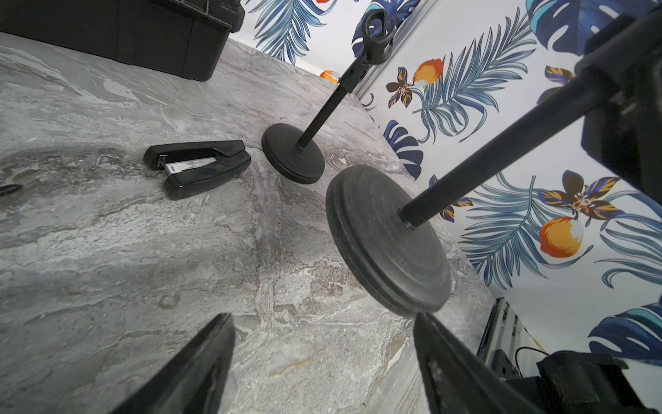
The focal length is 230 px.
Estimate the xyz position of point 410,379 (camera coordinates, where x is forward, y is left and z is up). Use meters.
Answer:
(0.284, -0.103, -0.211)

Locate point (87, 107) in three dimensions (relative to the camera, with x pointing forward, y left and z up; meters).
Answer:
(0.223, 0.231, 0.080)

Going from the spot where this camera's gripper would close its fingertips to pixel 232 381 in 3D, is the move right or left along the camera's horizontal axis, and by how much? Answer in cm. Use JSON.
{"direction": "left", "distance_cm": 7.3}

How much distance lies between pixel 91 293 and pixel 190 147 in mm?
139

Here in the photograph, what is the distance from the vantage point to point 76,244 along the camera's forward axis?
0.168 m

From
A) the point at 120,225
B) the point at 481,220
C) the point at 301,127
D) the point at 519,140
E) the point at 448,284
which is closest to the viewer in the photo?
the point at 519,140

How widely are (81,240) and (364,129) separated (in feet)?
2.012

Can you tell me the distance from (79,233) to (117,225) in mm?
22

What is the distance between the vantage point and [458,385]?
0.068m

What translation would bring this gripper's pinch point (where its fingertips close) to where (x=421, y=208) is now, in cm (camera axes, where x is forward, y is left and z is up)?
(5.3, -6.1, 4.3)

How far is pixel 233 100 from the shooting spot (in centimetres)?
37.2

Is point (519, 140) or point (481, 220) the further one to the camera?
point (481, 220)

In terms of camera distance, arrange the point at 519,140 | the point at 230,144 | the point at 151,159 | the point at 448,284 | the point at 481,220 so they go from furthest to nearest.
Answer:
the point at 481,220 → the point at 230,144 → the point at 151,159 → the point at 448,284 → the point at 519,140

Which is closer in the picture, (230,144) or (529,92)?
(230,144)

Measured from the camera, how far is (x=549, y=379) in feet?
1.012

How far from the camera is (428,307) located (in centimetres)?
13.7

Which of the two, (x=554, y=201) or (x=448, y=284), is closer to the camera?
(x=448, y=284)

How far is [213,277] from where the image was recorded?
8.35 inches

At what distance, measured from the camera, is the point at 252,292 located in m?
0.226

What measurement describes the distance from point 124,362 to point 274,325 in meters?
0.109

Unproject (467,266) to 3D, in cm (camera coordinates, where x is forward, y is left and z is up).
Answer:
(56.4, -34.5, -16.1)

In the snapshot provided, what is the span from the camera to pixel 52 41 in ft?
0.748

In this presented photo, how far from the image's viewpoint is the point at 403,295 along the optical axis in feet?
0.423

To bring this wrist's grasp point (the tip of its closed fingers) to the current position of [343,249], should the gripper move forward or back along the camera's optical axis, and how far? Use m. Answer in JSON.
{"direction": "forward", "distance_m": 0.034}

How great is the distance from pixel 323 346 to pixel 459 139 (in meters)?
0.622

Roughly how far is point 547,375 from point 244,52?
2.353 feet

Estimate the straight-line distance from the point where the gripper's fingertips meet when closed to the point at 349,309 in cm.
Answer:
20.8
